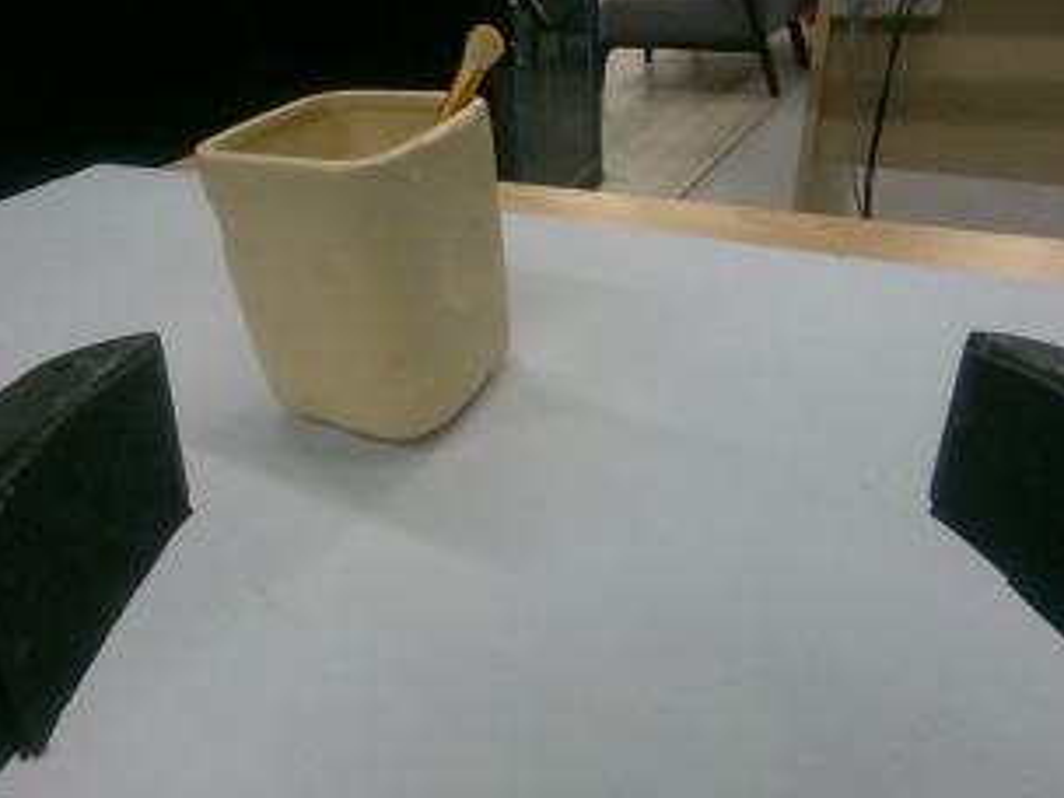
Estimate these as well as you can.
Determine whether the cream square ceramic cup is wider than 75mm. (Y/N)
Y
Can you tell how far the cream square ceramic cup is from the camera, in mm?
230mm
Sanity check: how long is the cream square ceramic cup really, in mm?
141mm
Let me check the distance from the makeup brush at (484,40) to the cream square ceramic cup at (351,194). Give it in mm.
83mm
